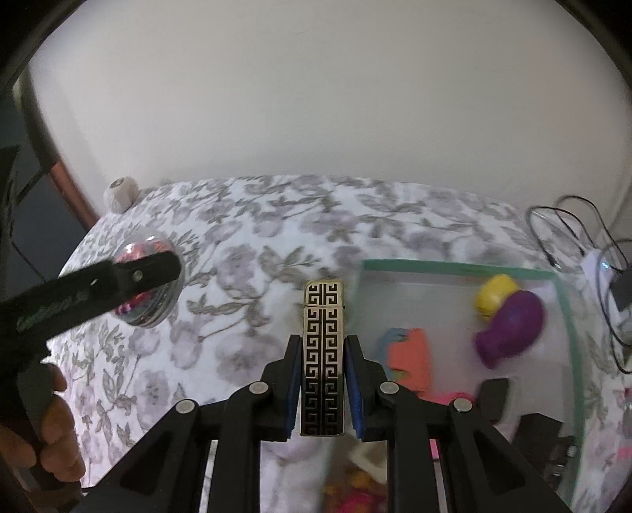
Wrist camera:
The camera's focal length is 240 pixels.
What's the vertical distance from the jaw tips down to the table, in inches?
about 3.1 in
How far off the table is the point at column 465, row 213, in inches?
about 0.0 in
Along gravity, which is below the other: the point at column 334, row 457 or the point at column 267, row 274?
the point at column 267, row 274
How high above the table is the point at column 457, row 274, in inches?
about 0.6 in
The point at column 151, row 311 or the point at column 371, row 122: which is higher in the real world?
the point at column 151, row 311
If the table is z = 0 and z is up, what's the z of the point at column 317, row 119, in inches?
about 3.5 in
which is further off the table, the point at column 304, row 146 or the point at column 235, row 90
the point at column 235, row 90
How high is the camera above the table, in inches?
about 8.0 in
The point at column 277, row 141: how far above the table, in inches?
about 2.1 in
